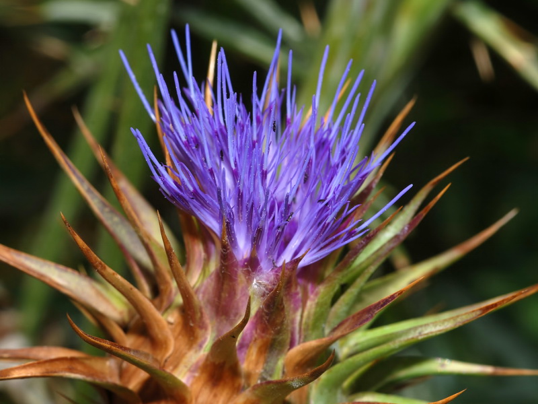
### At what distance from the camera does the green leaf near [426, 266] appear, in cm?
Roughly 12.8 cm from the viewpoint.

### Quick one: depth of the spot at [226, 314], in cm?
Roughly 11.6 cm from the viewpoint.

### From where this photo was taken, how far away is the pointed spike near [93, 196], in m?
Estimated at 0.123 m.

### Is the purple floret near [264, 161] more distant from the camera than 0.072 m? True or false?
true

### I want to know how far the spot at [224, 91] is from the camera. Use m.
0.119 m from the camera.

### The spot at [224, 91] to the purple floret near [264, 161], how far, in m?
It comes to 0.009 m.

